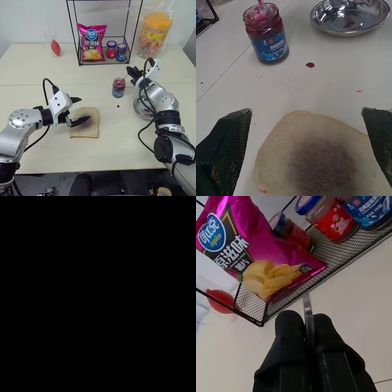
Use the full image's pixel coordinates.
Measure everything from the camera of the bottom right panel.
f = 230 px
Along the optical axis, what's the offset from the thin spoon at [307, 321] to the spot at [383, 309] (centimeters)? Leave out the unit. -> 14.2
Looking at this photo, is the chips bag at [250, 255] or the spot at [335, 357] farther from where the picture was taken? -> chips bag at [250, 255]
The spot at [328, 272] is how far from the camera (centimeters)? Leave out the unit. -> 33.1
farther from camera: the spot at [257, 282] than the spot at [384, 278]? (Y/N) -> Y
Checking: how far is the spot at [340, 200] from the chips bag at [250, 255] (centimeters)? Leave out the unit. -> 13.5
What depth would a depth sensor at the camera report for the spot at [340, 200] (centimeters)? Leave out the unit. -> 28.2
Along the viewing direction, how far away is the spot at [325, 289] (centimeters)? Leave out the unit. -> 32.3
